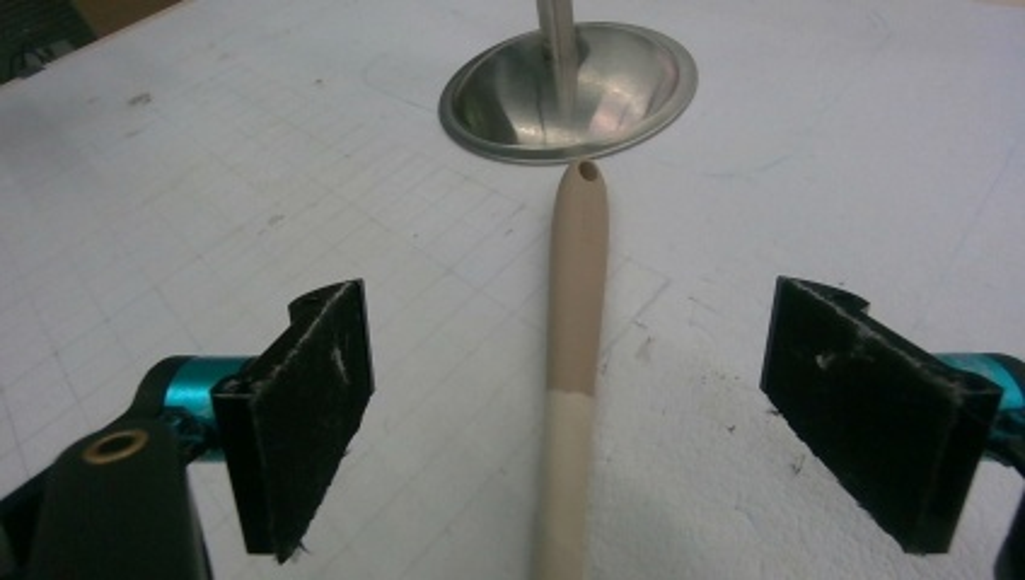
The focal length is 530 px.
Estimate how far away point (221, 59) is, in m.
0.43
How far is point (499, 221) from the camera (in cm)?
24.0
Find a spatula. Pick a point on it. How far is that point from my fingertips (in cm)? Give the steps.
Where the fingertips would meet: at (553, 320), depth ≈ 11.2 cm
Spatula: at (578, 279), depth ≈ 19.4 cm
Forward = object depth − fingertip depth = 19.4 − 11.2 = 8.2 cm
Right of the fingertips ≈ 1.6 cm
Down from the fingertips ≈ -1.0 cm
Distance = √(forward² + right² + down²) = √(8.2² + 1.6² + (-1.0)²) = 8.4 cm
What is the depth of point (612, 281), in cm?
20.6
